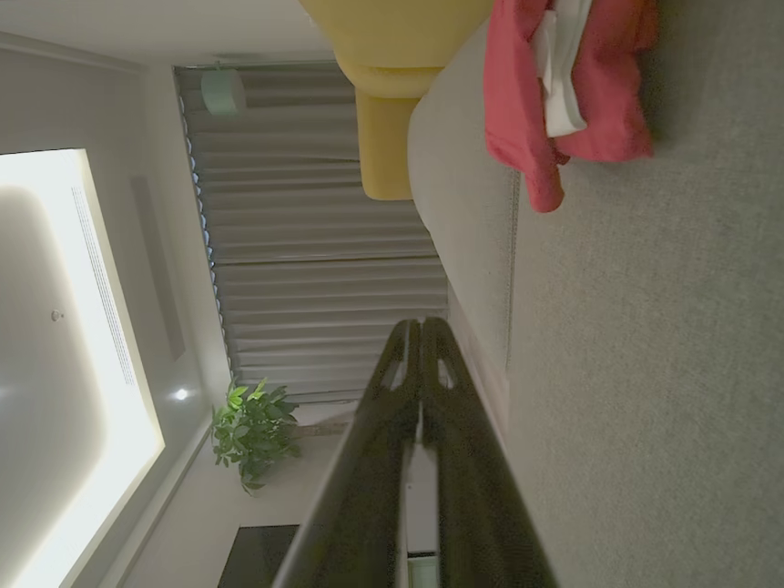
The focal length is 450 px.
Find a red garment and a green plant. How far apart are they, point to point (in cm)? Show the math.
Red garment: at (620, 31), depth ≈ 16.3 cm
Green plant: at (252, 427), depth ≈ 331.1 cm
Difference in the image plane ≈ 167.6 cm
Depth difference = 331.1 - 16.3 = 314.8 cm
Total distance = √(difference in the image plane² + depth difference²) = √(167.6² + 314.8²) = 356.6 cm
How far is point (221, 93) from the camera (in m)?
2.873
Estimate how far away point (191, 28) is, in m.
2.136
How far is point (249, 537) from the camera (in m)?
2.828
